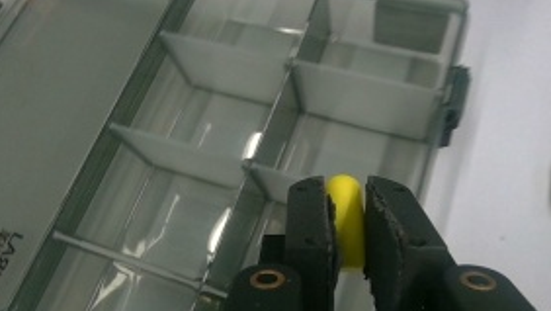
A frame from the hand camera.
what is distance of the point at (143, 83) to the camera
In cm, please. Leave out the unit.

19.4

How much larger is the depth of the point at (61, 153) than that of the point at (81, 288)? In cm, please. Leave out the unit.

3.1

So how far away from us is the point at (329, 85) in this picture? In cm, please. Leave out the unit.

18.0

